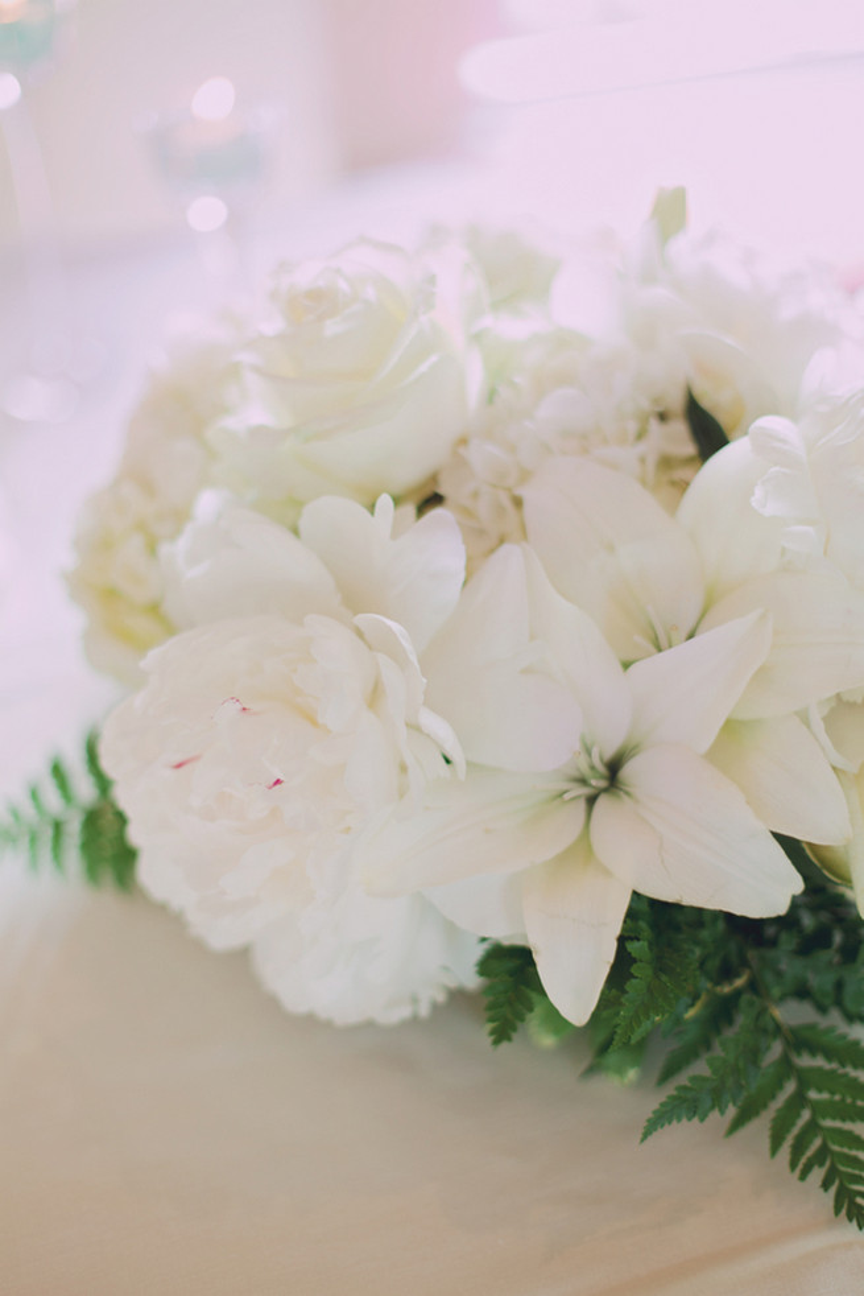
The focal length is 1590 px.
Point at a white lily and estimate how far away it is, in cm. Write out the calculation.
Pixel: (583, 799)
Endpoints: (528, 549), (587, 1016)
Span in pixels = sqrt((587 - 528)^2 + (1016 - 549)^2) = 471 px
Actual span: about 13.5 cm
Distance = focal length * actual span / span in pixels = 1590 * 13.5 / 471 = 45.6 cm
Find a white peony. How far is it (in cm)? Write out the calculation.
Pixel: (296, 751)
Endpoints: (304, 514), (304, 1008)
Span in pixels = 1008 - 514 = 494 px
Actual span: about 14.5 cm
Distance = focal length * actual span / span in pixels = 1590 * 14.5 / 494 = 46.7 cm
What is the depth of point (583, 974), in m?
0.436
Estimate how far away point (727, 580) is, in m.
0.472
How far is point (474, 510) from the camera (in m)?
0.522
